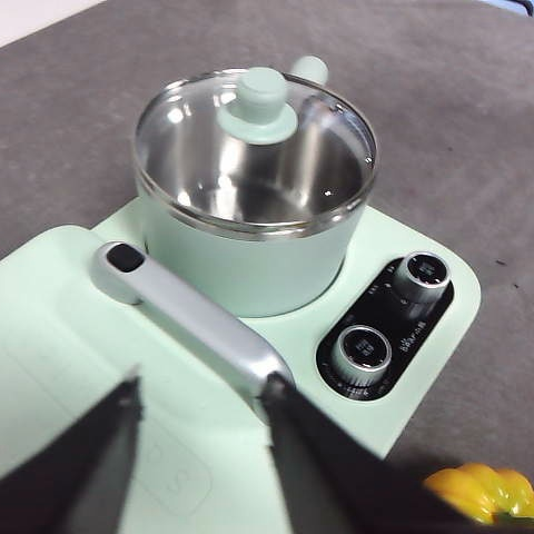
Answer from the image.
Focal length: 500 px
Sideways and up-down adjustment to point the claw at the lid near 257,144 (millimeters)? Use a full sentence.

31 mm to the right and 34 mm up should do it.

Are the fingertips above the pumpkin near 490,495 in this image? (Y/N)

Y.

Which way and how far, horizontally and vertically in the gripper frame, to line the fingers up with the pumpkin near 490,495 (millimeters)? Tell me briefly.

Go 161 mm to the right and 151 mm down.

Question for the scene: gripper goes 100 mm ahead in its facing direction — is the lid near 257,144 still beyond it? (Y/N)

Y

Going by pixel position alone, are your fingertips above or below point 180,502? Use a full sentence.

In the photo, the fingertips are above point 180,502.

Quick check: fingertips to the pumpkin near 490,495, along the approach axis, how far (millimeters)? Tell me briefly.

About 119 mm, forward only.

